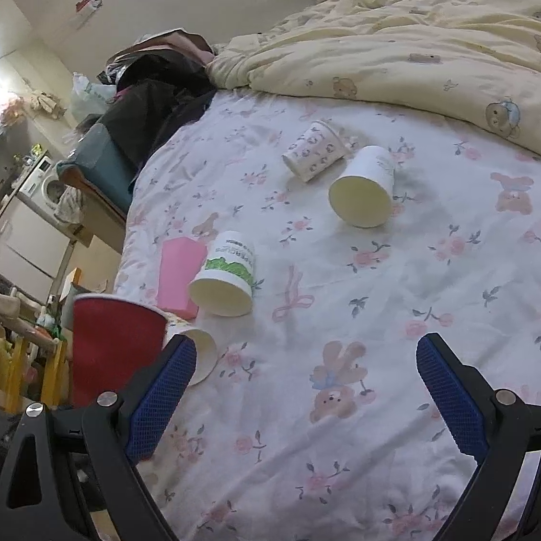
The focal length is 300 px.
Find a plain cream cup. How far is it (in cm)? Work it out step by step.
Pixel: (361, 193)
Edge pixels: (330, 186), (392, 186)
Apparent span = 392 - 330 = 62 px
Physical span ≈ 6.6 cm
Depth = focal length * physical span / apparent span = 300 * 6.6 / 62 = 31.9 cm
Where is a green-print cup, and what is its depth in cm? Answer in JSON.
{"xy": [220, 288], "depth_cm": 29.7}
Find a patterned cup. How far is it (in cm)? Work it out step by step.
Pixel: (318, 148)
Edge pixels: (299, 136), (327, 167)
Apparent span = sqrt((327 - 299)^2 + (167 - 136)^2) = 42 px
Physical span ≈ 5.8 cm
Depth = focal length * physical span / apparent span = 300 * 5.8 / 42 = 41.4 cm
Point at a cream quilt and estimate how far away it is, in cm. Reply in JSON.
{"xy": [497, 46], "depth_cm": 32.8}
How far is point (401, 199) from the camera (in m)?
0.326
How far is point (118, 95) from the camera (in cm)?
88.2
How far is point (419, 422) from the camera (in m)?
0.191
